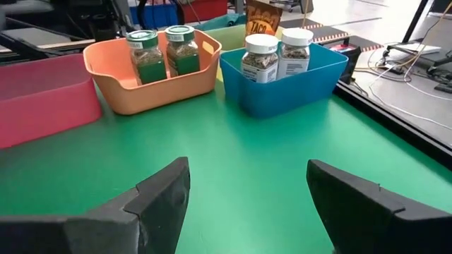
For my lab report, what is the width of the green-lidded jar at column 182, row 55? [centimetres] 4.8 centimetres.
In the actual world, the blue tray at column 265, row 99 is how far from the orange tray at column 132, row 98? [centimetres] 19.5 centimetres.
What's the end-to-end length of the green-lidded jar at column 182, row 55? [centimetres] 7.2 centimetres.
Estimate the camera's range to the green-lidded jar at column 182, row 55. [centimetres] 34.9 centimetres.
